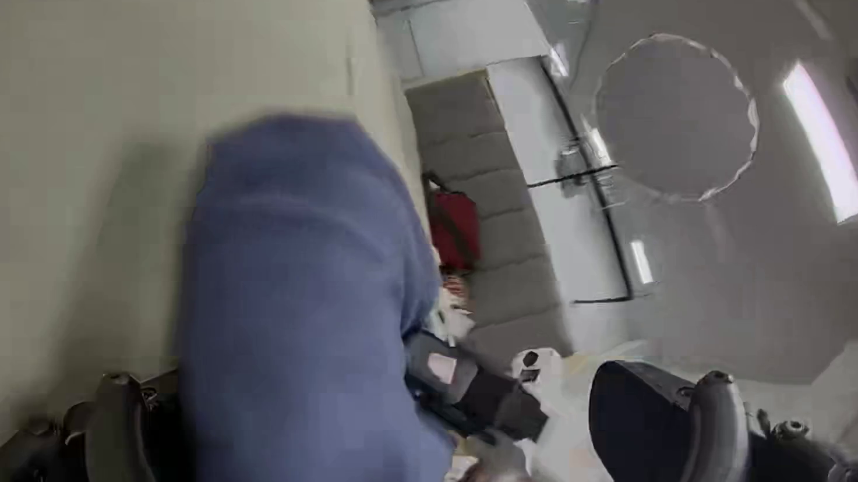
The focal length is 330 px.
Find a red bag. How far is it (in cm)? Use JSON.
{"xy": [452, 214], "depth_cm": 93.9}
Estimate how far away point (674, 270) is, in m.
4.447
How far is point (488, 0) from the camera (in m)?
2.938
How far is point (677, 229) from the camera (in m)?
4.407
